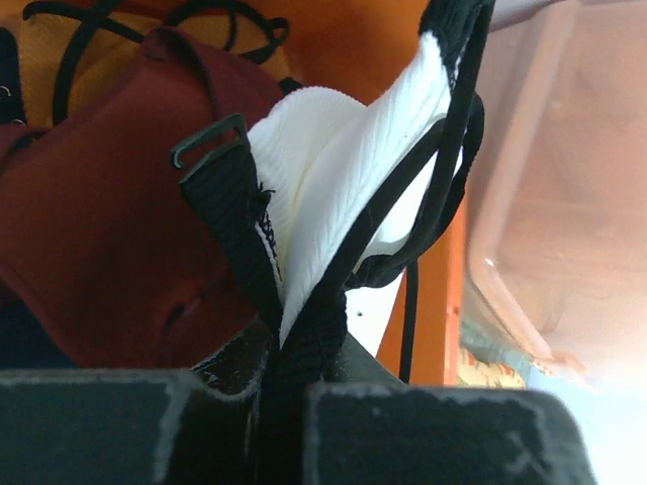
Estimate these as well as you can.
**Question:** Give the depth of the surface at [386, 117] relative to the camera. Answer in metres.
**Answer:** about 0.087 metres

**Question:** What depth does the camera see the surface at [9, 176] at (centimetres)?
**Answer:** about 11.3 centimetres

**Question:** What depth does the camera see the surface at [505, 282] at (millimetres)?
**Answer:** about 273 millimetres

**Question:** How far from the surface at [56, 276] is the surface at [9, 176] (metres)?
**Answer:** about 0.029 metres

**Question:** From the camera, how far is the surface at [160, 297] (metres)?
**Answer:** about 0.148 metres

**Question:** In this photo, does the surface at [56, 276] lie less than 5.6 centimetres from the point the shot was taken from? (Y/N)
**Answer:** N

